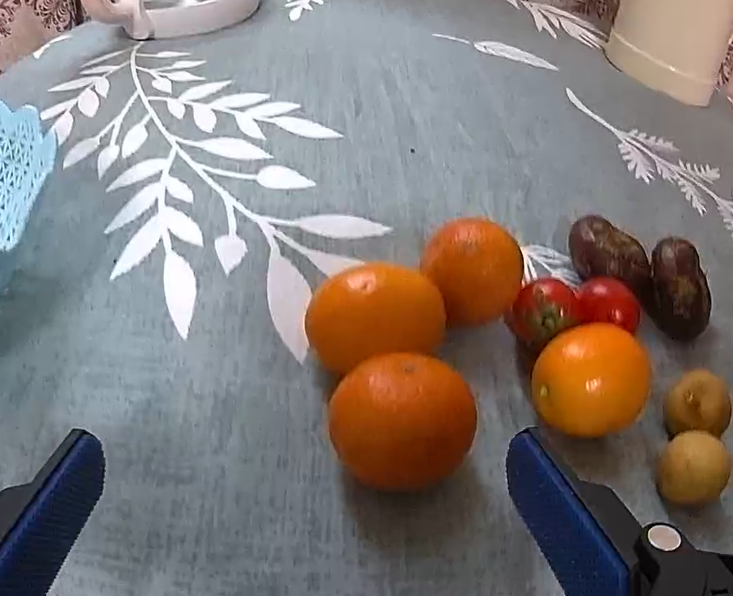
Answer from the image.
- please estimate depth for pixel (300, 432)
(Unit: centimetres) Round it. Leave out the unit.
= 15
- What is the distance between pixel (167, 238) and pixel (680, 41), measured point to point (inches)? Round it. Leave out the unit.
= 19
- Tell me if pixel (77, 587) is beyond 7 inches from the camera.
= Nope.
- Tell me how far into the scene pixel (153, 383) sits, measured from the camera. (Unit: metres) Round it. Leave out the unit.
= 0.15
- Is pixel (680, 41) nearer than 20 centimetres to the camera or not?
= Nope.
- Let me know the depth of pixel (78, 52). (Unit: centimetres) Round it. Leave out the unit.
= 35
